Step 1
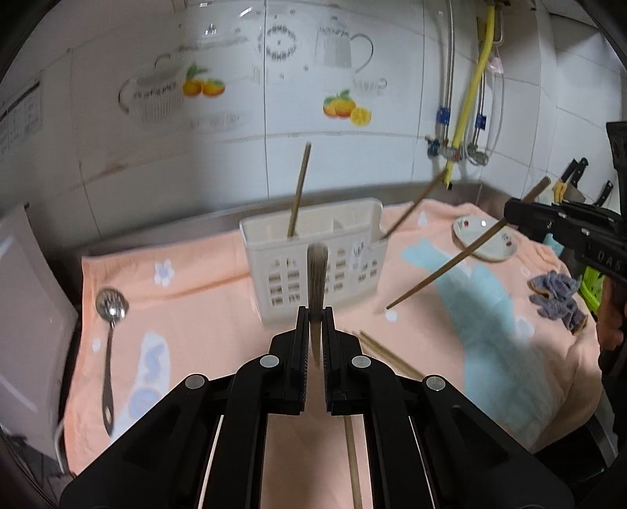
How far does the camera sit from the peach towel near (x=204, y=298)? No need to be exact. approximately 14 inches
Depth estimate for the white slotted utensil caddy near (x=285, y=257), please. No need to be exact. approximately 10 inches
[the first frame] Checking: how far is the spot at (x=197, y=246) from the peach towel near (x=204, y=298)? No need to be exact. approximately 3 inches
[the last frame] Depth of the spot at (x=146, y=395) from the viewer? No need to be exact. approximately 8 inches
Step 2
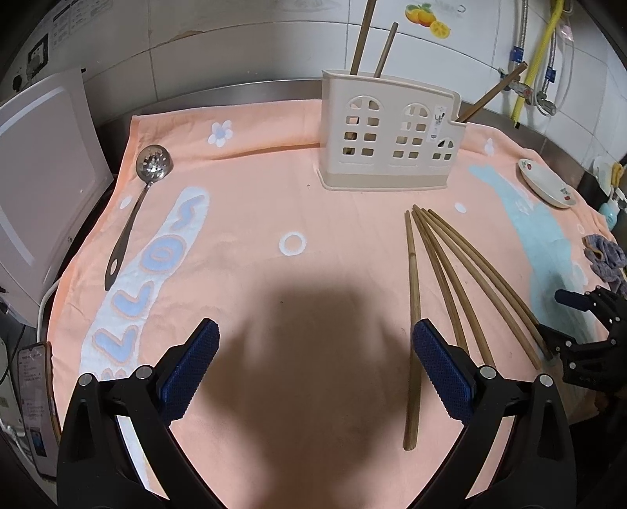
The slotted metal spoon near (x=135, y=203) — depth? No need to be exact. approximately 11 inches
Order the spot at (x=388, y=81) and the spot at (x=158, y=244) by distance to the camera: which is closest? the spot at (x=388, y=81)
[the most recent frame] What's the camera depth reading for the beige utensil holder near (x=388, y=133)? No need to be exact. approximately 9 inches
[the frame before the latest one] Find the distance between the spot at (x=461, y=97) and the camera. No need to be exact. approximately 17 inches
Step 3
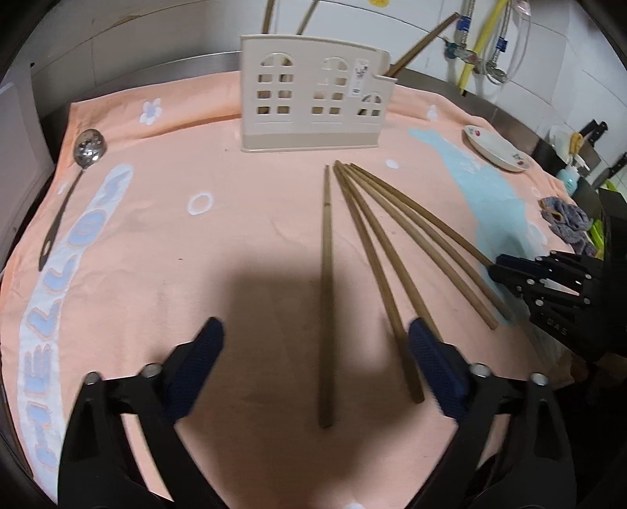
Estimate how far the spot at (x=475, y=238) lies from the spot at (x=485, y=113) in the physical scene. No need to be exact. approximately 22 inches
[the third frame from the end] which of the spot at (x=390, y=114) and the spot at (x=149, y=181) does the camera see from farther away the spot at (x=390, y=114)
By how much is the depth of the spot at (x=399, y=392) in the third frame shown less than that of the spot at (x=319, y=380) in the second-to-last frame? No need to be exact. 1 inch
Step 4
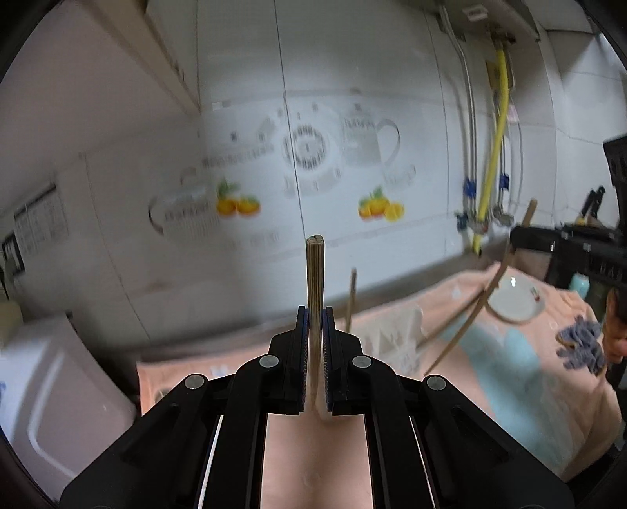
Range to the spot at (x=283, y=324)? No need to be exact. approximately 16 inches
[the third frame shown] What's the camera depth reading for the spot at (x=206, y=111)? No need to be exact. approximately 12 inches
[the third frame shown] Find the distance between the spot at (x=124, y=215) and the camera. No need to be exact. approximately 7 inches
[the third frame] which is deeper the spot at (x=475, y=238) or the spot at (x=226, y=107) the spot at (x=226, y=107)
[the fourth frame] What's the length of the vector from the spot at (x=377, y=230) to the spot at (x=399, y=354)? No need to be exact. approximately 9 inches
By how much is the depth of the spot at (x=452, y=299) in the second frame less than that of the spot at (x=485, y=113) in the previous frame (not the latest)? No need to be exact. 11 inches
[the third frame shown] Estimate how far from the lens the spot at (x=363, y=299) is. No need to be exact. approximately 6 inches
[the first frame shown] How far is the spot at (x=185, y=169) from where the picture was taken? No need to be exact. approximately 13 inches
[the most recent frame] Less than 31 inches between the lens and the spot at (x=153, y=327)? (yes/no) yes
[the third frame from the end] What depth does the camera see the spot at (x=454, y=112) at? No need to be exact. approximately 10 inches
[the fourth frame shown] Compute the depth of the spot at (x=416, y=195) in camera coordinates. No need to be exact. approximately 17 inches
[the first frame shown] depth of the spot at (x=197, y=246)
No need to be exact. approximately 14 inches
